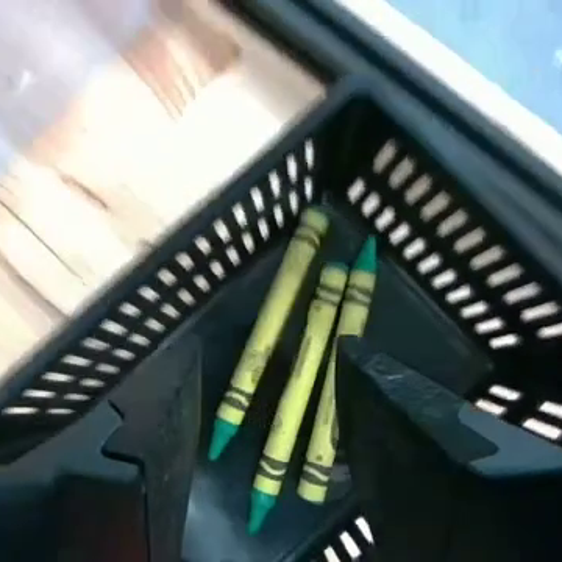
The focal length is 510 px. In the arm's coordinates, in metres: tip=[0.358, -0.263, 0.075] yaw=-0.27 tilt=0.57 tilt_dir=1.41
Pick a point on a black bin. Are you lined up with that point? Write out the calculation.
Black bin: at (467, 336)
Where the gripper would land: (272, 372)
Gap right in the image: about 0.067 m
Gap up in the image: about 0.011 m
Image right, in the arm's axes = (cos(yaw), sin(yaw)) = (cos(-0.27), sin(-0.27)) = (0.964, -0.267)
Image up, in the arm's axes = (-sin(yaw), cos(yaw)) = (0.267, 0.964)
Move = gap right * image right + gap up * image up = 0.067 * (0.964, -0.267) + 0.011 * (0.267, 0.964) = (0.068, -0.007) m
Target = tip + move = (0.358, -0.263) + (0.068, -0.007) = (0.426, -0.270) m
Distance to move = sqrt(0.068^2 + (-0.007)^2) = 0.068 m
Lined up (within 0.02 m)? 0.068 >= 0.02, so no
